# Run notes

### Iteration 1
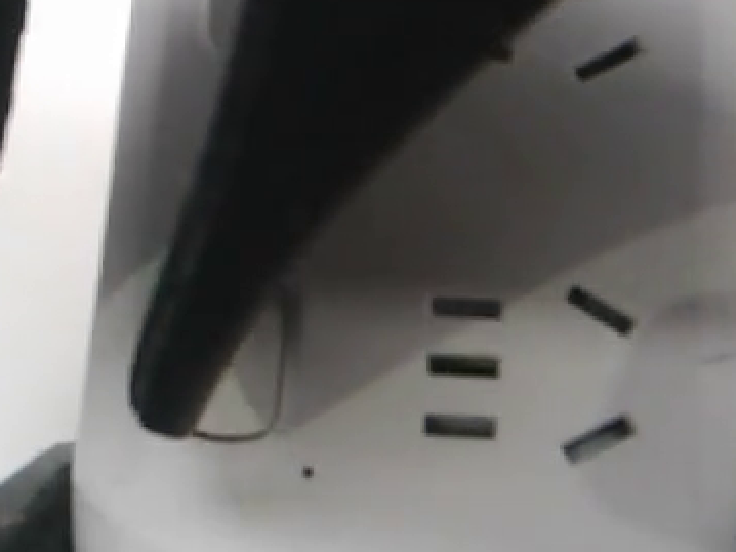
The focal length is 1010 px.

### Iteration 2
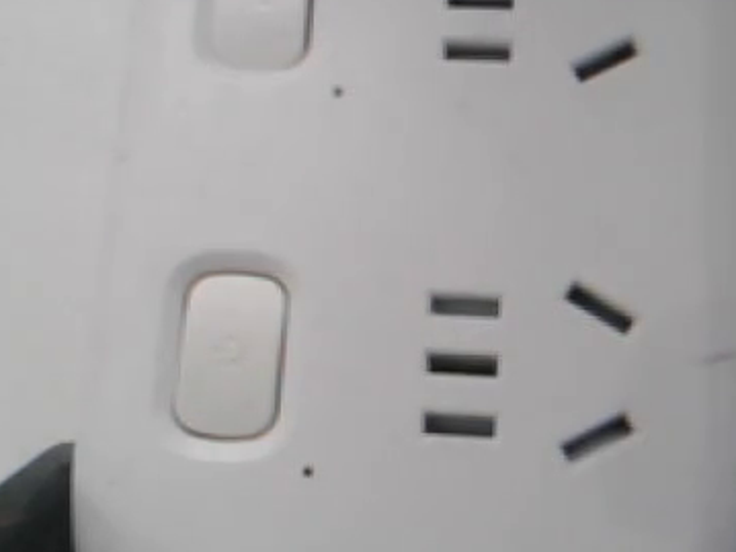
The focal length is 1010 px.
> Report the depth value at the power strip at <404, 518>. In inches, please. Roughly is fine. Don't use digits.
four inches
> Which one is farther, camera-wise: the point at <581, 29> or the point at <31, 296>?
the point at <31, 296>
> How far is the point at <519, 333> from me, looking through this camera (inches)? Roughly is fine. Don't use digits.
four inches
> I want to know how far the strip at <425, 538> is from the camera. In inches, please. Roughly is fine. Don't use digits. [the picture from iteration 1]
four inches
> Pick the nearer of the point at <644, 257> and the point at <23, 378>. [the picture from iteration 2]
the point at <644, 257>
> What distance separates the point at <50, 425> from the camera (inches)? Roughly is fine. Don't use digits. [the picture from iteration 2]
five inches
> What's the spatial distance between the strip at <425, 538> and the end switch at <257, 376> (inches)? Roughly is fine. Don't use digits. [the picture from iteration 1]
one inch
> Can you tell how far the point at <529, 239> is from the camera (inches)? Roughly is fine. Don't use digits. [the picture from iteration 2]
four inches
